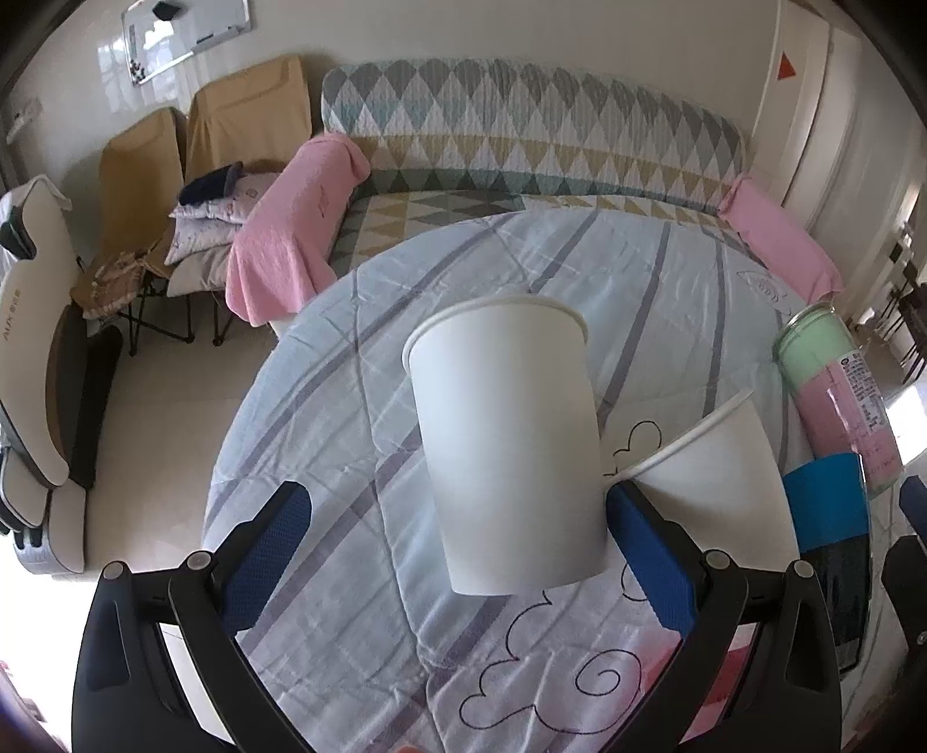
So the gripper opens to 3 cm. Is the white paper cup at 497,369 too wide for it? yes
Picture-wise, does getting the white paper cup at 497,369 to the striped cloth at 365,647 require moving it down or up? down
